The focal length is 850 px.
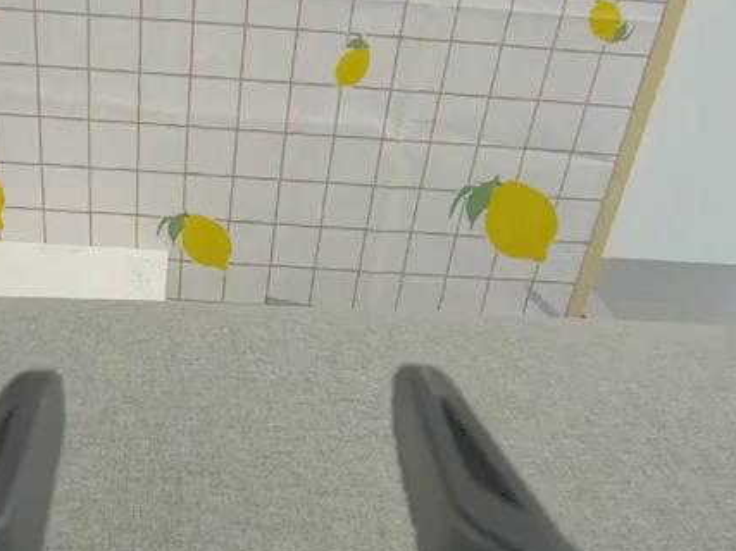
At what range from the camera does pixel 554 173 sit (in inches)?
37.67

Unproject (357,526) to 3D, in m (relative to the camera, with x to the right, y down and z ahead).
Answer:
(-0.004, 0.082, 0.278)

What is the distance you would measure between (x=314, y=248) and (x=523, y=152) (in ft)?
0.778

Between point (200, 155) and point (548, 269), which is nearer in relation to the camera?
point (200, 155)

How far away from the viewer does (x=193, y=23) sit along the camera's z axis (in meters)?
0.815

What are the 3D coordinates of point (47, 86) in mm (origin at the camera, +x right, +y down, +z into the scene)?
(-317, -191, 815)

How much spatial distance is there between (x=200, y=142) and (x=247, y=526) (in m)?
0.655

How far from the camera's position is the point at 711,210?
122.5 centimetres

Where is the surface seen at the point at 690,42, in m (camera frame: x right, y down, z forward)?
(0.368, -0.272, 1.104)

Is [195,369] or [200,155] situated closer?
[195,369]

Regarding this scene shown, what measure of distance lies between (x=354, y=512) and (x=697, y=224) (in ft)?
3.447

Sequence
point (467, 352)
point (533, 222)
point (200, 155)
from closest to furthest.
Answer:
point (467, 352)
point (200, 155)
point (533, 222)

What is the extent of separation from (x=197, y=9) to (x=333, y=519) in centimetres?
64.5

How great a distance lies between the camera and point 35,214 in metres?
0.874

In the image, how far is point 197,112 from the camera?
0.856 meters

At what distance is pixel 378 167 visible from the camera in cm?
91.9

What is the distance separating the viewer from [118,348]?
358 mm

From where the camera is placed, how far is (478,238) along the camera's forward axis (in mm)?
981

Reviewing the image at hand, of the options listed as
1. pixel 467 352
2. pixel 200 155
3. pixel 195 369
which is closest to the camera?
pixel 195 369

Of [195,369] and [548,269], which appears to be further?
[548,269]

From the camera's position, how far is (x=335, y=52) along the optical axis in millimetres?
854

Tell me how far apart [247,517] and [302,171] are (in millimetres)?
661

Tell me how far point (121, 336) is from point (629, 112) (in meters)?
0.705
